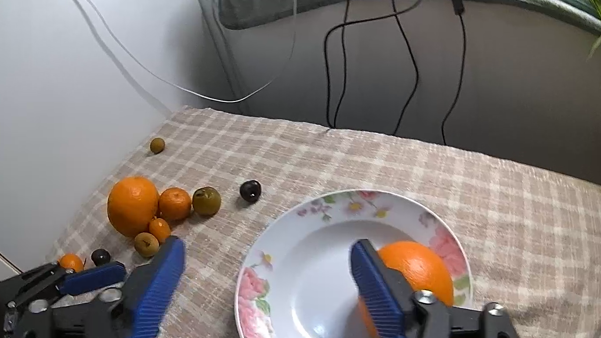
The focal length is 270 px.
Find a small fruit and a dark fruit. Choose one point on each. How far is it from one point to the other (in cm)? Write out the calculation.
Small fruit: pixel (206, 199), depth ≈ 29.5 cm
Dark fruit: pixel (250, 189), depth ≈ 29.5 cm
Gap in the image plane ≈ 5.0 cm
Depth gap = 29.5 − 29.5 = 0.0 cm
Straight-line distance = √(gap in the image plane² + depth gap²) = √(5.0² + 0.0²) = 5.0 cm
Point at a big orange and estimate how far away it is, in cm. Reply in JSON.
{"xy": [132, 201], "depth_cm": 27.3}
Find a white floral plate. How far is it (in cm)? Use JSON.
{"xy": [301, 328], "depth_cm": 18.2}
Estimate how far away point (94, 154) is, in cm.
40.7
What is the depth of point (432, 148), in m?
0.286
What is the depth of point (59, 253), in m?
0.315
